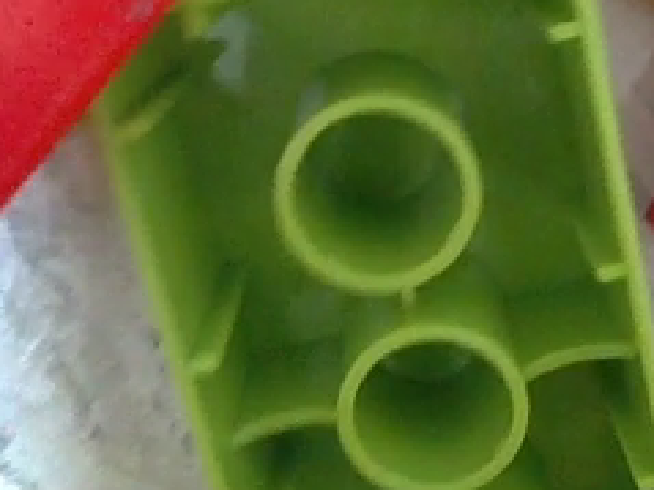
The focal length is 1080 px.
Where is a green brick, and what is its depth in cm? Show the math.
Position in the image: (378, 332)
Edge pixels: (196, 421), (650, 318)
Apparent size = √((650 - 196)² + (421 - 318)²) = 466 px
Real size ≈ 3.1 cm
Depth = focal length · real size / apparent size = 1080 · 3.1 / 466 = 7.2 cm
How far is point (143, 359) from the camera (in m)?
0.094
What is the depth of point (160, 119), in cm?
7.3
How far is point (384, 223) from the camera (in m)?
0.079
